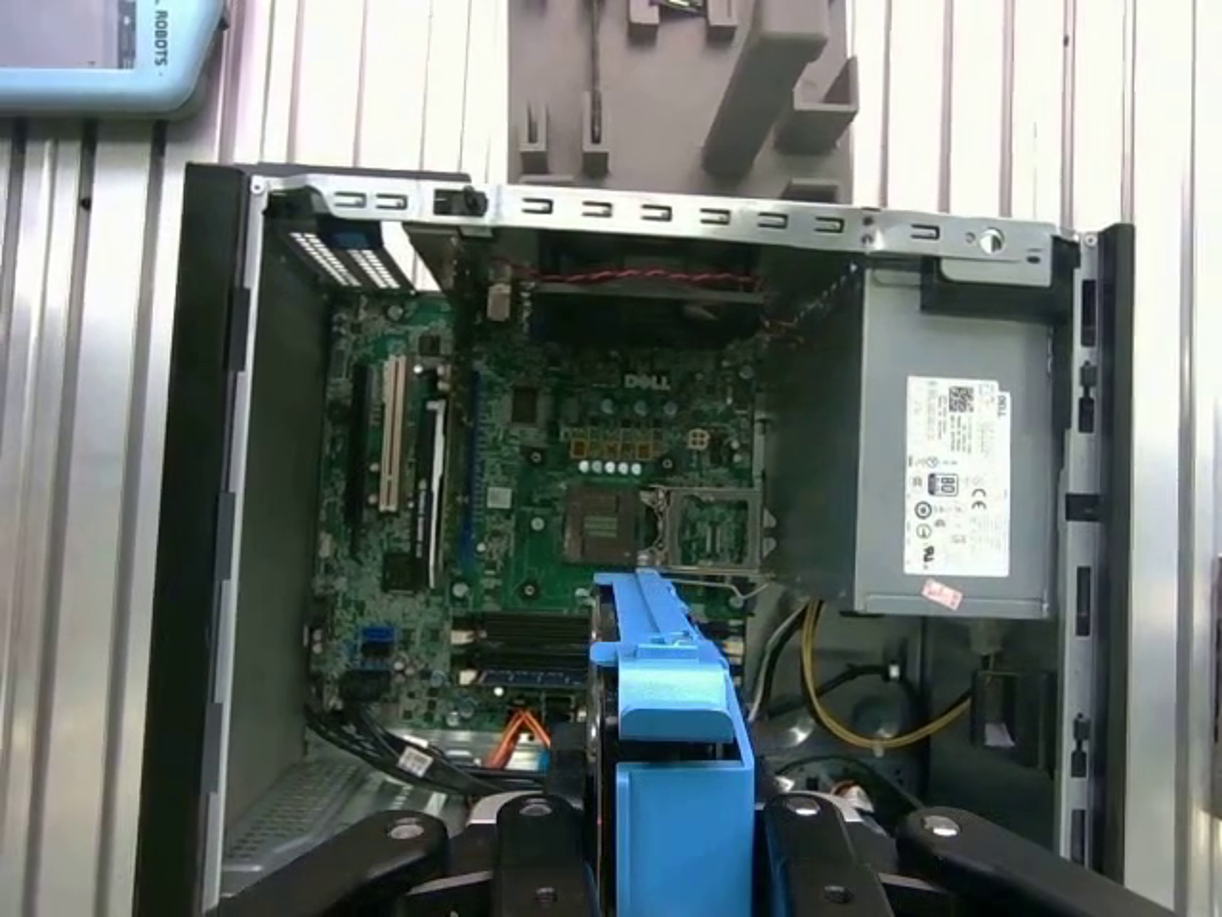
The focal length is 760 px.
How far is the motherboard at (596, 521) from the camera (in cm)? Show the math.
Actual size ≈ 24.8 cm
Endpoints: (318, 501), (764, 533)
Size in pixels = √((764 − 318)² + (533 − 501)²) = 447 px
Depth = focal length × actual size ÷ size in pixels = 760 × 24.8 ÷ 447 = 42.2 cm
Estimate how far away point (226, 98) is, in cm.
45.2
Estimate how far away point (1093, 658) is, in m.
0.285
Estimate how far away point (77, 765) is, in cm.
42.9
